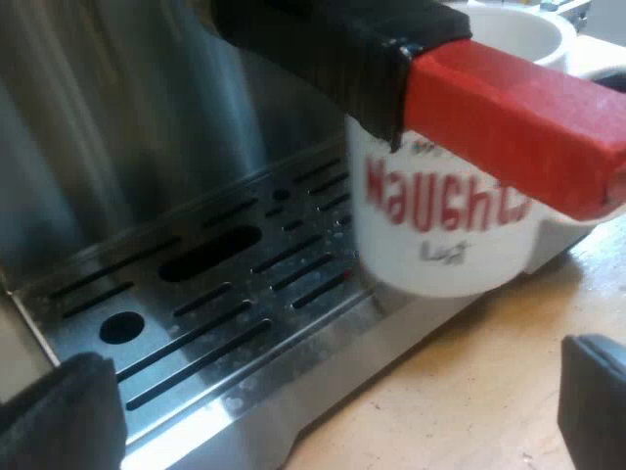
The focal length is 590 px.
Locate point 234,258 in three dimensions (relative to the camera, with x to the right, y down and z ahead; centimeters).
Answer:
(-4.1, 0.4, 28.2)

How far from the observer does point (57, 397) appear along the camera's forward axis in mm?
97

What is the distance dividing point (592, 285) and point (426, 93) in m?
0.265

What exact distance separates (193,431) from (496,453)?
0.135m

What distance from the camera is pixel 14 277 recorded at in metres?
0.271

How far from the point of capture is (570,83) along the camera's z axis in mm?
109

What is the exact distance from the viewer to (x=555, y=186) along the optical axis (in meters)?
0.102

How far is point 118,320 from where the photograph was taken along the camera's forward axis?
0.256 meters

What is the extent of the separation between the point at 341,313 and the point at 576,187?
0.541 feet

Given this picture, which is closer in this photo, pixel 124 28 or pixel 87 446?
pixel 87 446

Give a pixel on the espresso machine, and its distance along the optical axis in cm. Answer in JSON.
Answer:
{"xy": [117, 127], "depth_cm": 27.1}

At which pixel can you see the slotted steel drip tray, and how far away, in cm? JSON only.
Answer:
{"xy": [196, 294], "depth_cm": 26.5}

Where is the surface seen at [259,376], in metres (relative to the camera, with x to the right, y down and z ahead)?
(-0.024, 0.050, 0.233)

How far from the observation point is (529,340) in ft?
1.024

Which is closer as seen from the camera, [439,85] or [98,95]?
[439,85]

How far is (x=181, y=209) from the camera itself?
313 millimetres

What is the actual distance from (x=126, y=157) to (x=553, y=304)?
238mm

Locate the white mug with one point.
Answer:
(430, 225)

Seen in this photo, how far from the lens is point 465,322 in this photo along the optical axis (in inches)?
12.66

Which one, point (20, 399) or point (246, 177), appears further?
point (246, 177)
